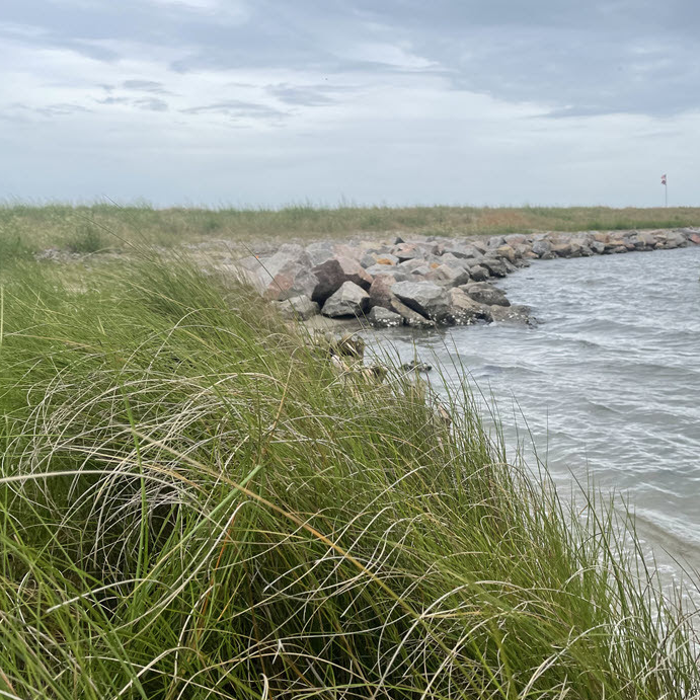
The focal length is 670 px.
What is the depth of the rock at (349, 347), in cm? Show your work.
Edge pixels: (329, 346), (365, 346)
True size ~ 19.5 cm
Size in pixels = 365 - 329 = 36 px
Depth = focal length * true size / size in pixels = 670 * 19.5 / 36 = 362.9 cm
